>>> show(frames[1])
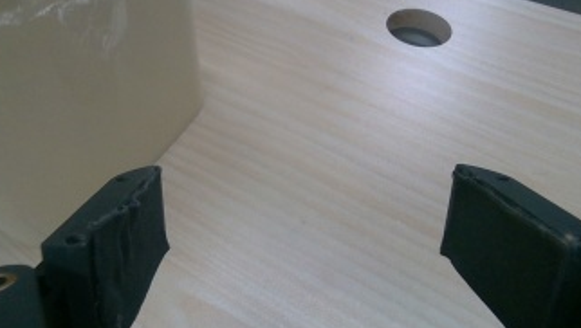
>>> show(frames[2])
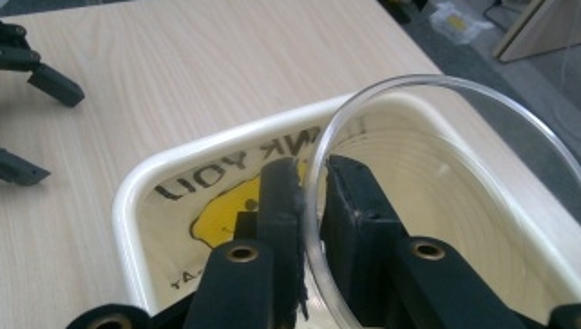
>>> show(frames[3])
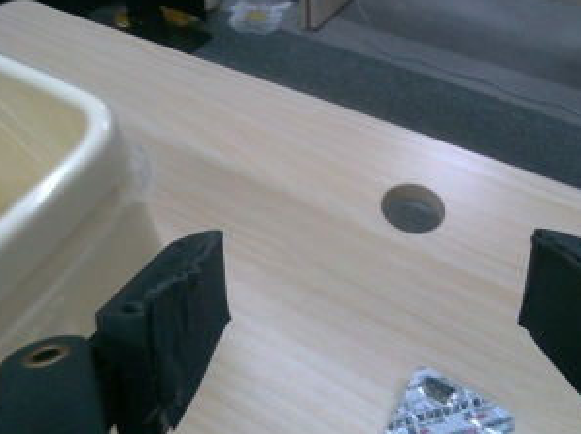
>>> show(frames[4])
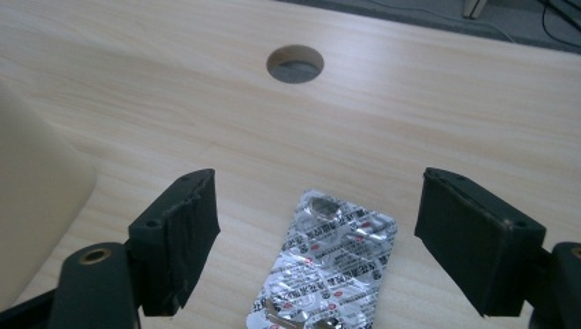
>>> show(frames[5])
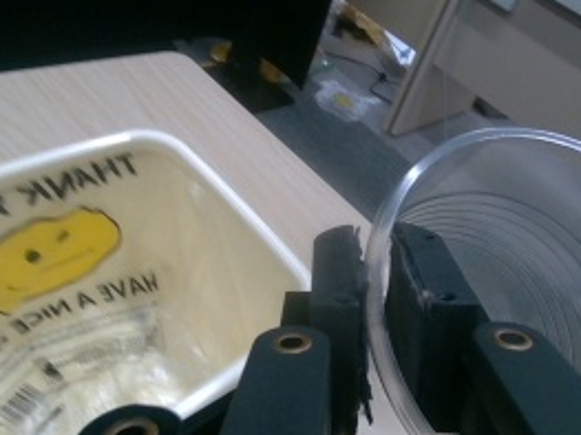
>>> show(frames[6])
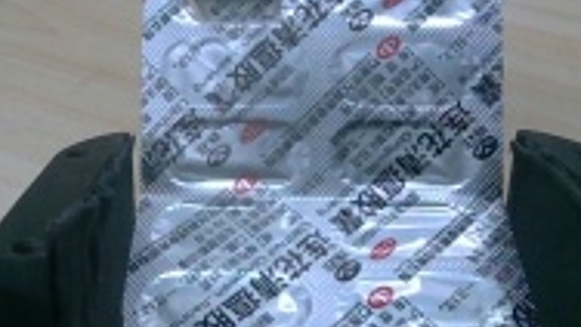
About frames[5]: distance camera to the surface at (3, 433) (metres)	0.288
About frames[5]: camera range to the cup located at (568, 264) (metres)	0.167
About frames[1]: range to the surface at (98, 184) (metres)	0.188
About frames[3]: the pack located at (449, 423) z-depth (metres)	0.211
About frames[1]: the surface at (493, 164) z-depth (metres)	0.234
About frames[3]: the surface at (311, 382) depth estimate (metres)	0.244
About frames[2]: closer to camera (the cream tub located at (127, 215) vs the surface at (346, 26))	cream tub located at (127, 215)
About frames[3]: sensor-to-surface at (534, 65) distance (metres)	1.445
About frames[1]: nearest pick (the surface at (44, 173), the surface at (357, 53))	surface at (44, 173)
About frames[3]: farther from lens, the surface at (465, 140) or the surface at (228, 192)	surface at (465, 140)
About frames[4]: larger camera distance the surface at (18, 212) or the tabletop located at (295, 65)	tabletop located at (295, 65)
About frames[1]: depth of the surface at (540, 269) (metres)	0.071
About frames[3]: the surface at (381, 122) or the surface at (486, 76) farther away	surface at (486, 76)
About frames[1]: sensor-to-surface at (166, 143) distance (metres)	0.227
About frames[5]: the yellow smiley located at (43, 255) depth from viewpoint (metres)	0.292
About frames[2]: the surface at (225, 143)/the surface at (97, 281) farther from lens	surface at (97, 281)
